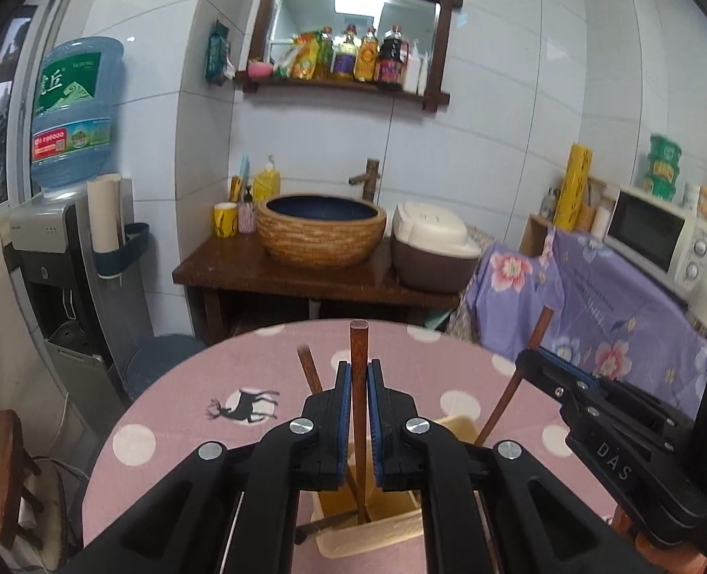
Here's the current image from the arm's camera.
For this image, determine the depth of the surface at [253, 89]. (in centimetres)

~85.7cm

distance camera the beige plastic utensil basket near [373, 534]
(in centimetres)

~16.9cm

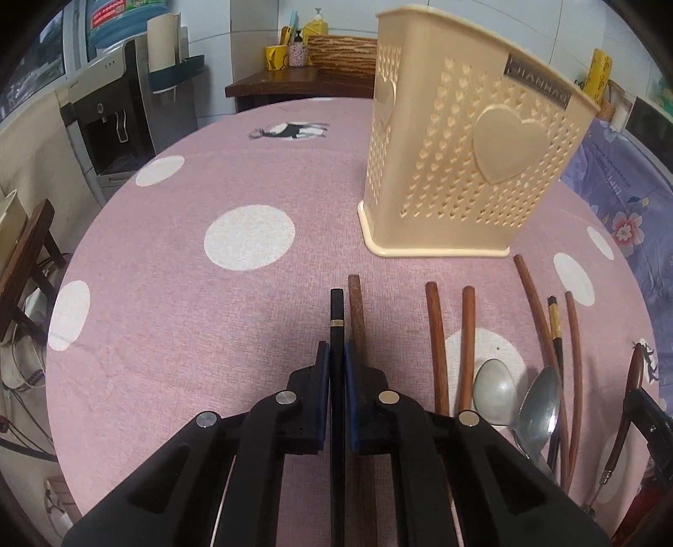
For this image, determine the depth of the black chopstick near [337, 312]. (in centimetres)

~13.8cm

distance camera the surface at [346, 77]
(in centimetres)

~56.0cm

